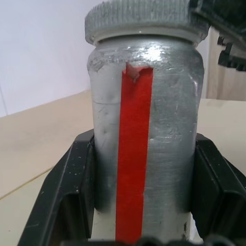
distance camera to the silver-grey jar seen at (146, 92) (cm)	6.1
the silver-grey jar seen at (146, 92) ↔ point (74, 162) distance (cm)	3.2
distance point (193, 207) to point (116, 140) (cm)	3.9
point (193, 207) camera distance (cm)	7.5
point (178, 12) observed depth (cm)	5.7
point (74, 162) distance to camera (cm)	6.7
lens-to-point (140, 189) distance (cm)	6.8
